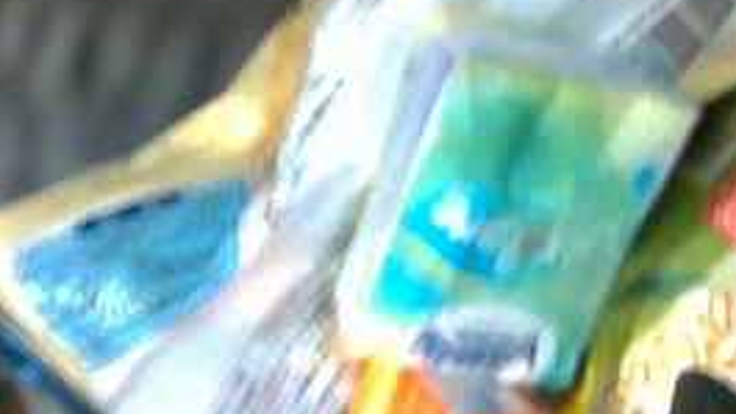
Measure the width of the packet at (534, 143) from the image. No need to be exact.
2 inches
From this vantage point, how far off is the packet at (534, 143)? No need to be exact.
7 inches
